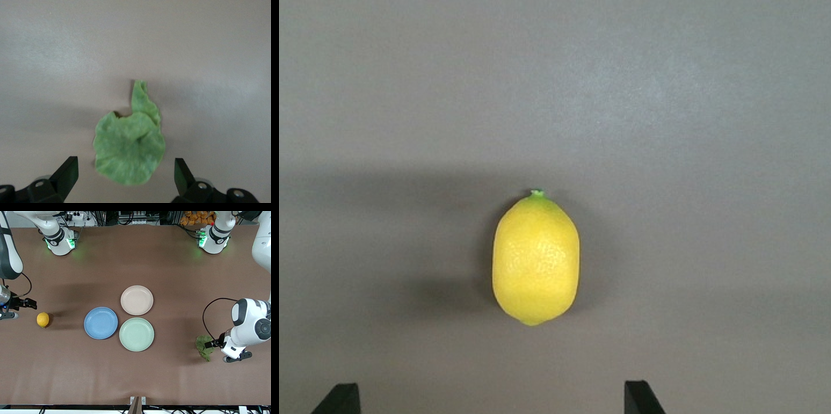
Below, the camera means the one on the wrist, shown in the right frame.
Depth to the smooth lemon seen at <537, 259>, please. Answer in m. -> It's roughly 0.288 metres from the lens.
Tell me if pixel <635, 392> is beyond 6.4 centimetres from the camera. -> Yes
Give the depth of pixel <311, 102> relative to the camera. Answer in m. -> I'd say 0.320 metres.
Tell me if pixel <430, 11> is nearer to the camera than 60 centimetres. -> Yes
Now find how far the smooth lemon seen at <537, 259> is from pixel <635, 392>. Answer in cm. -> The distance is about 15.5 centimetres.
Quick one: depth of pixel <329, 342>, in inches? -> Pixel <329, 342> sits about 13.7 inches away.
